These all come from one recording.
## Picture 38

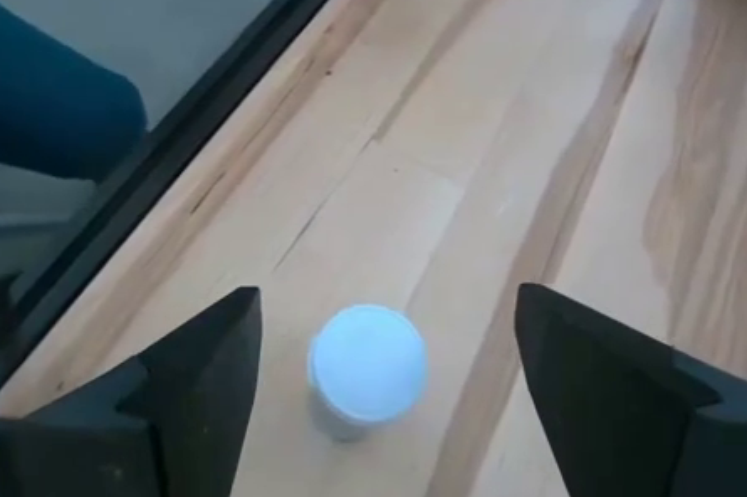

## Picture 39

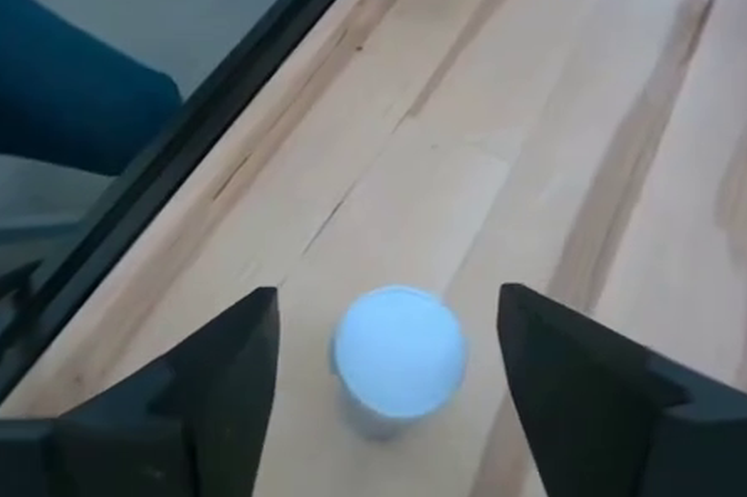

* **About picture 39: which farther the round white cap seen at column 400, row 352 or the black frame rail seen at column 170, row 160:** The black frame rail.
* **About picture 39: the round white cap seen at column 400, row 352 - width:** 2.6 centimeters.
